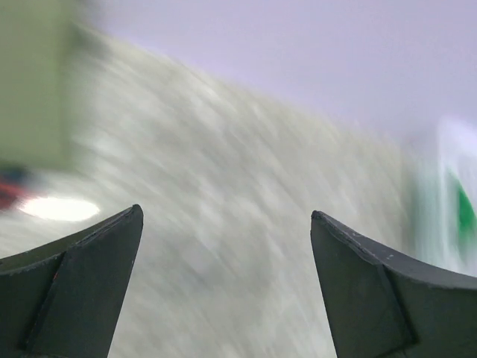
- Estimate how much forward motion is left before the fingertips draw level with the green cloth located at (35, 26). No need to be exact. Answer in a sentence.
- In the pointing direction, the distance still to close between the jaws and the green cloth located at (35, 26) is 244 millimetres.
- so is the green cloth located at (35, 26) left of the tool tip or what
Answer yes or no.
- yes
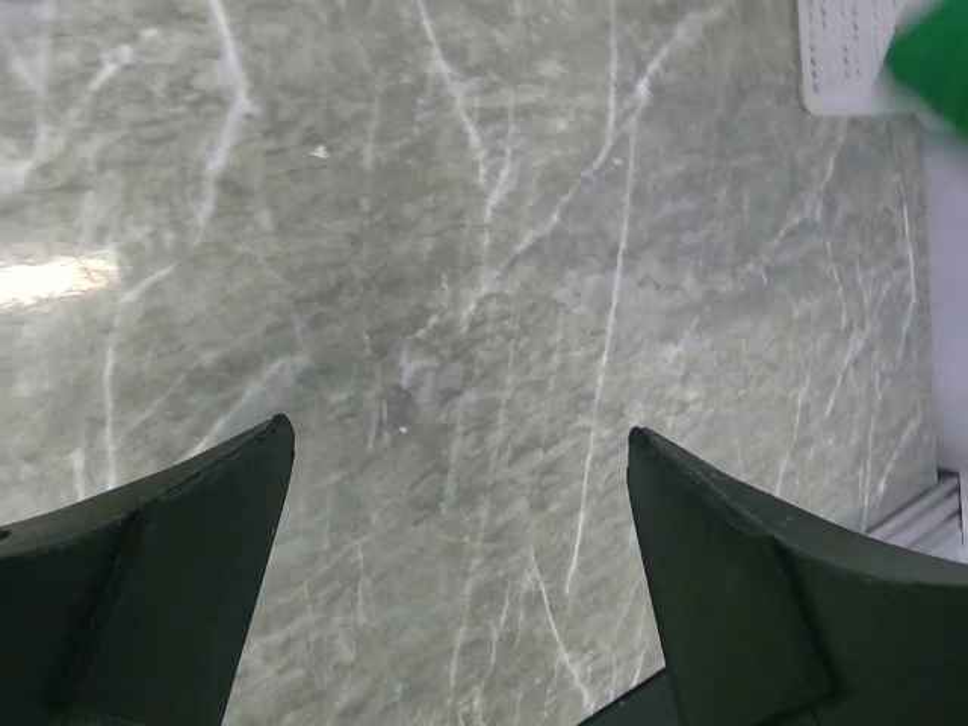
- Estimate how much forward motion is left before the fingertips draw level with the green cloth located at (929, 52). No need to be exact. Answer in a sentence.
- In the pointing direction, the distance still to close between the jaws and the green cloth is 128 millimetres.
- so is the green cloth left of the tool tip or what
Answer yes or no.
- no
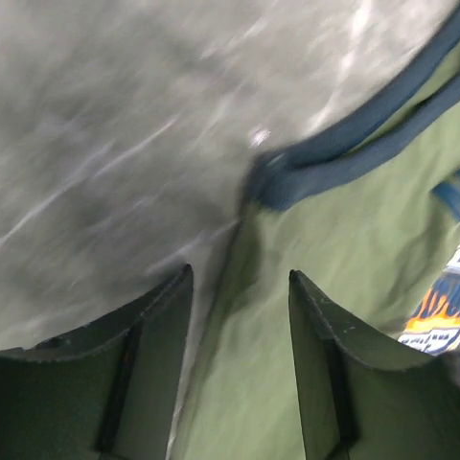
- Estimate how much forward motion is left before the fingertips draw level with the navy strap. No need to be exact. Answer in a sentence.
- In the pointing direction, the distance still to close between the jaws and the navy strap is 39 millimetres.
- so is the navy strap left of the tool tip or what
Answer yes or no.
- no
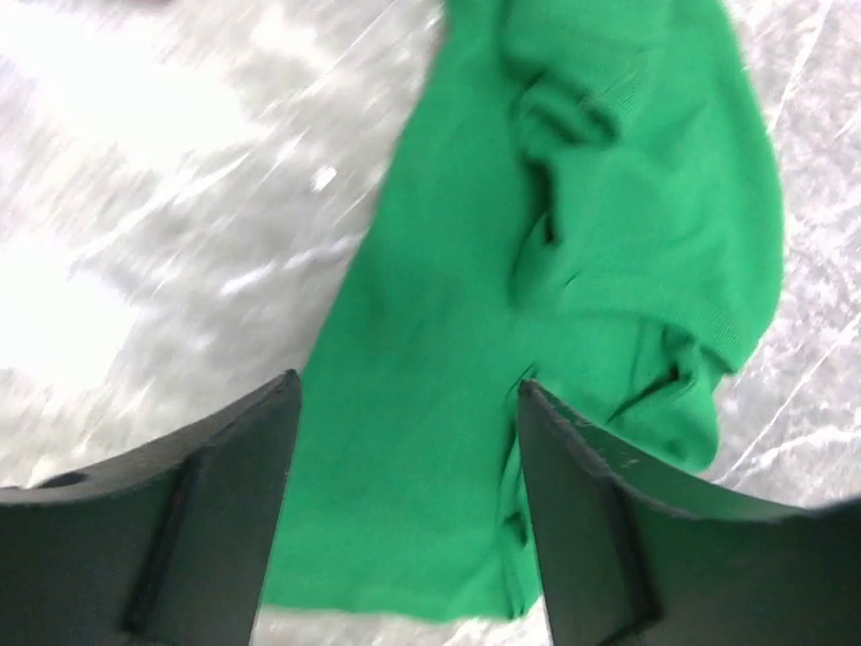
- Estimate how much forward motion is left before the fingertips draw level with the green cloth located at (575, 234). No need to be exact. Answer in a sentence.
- In the pointing direction, the distance still to close between the jaws and the green cloth is 102 millimetres.
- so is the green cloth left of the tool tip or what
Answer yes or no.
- no
